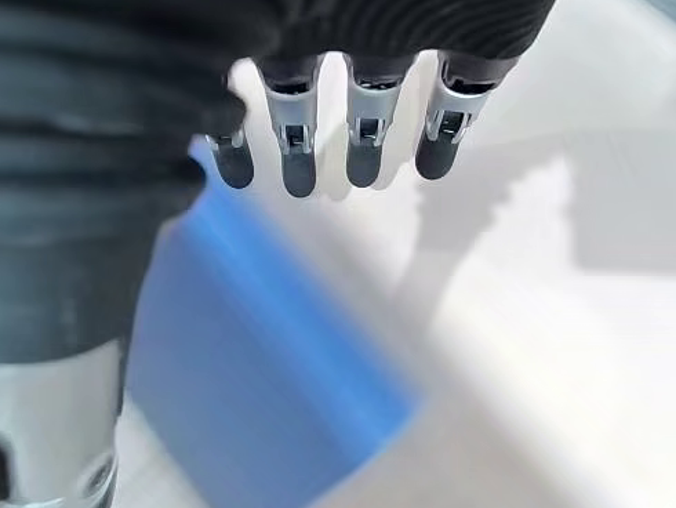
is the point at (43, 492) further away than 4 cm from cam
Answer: yes
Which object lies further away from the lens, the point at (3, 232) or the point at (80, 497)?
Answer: the point at (80, 497)
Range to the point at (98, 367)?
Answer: 5.9 cm
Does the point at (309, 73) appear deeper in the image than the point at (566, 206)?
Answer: no
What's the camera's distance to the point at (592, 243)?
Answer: 14.6 cm
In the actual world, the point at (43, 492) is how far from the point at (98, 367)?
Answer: 2.3 cm
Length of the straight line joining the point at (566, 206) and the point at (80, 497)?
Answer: 15.1 cm
